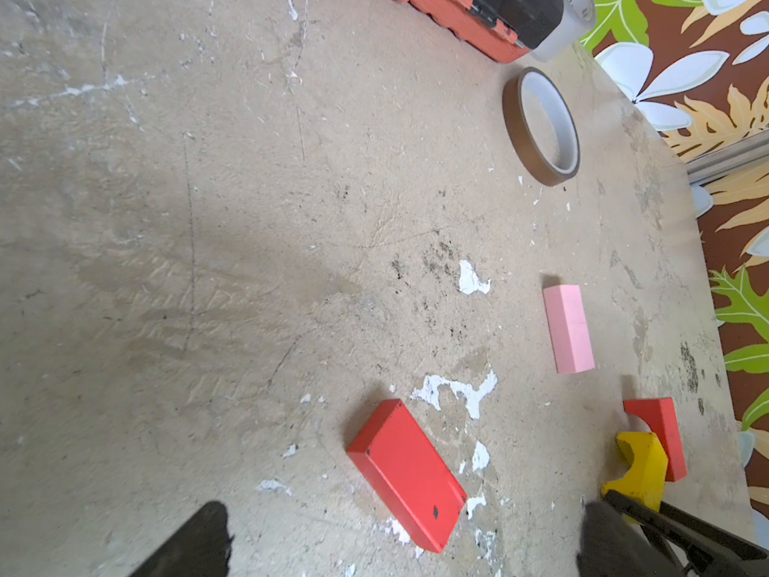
Query: Sweeping right in the camera image, does the gripper travel away from or toward the pink block at (562, 296)?
Result: toward
Query: If the camera's far clipping plane were pulled steadily inward, which of the red block at (393, 453) or the pink block at (562, 296) would get clipped first?
Result: the pink block
Query: One person says the red block at (393, 453) is left of the pink block at (562, 296) in the camera view; another says right. Which word did the correct person use: left or right?
Result: left
Query: If the camera were focused on the red block at (393, 453), would switching to the pink block at (562, 296) mean focusing farther away?
Result: yes
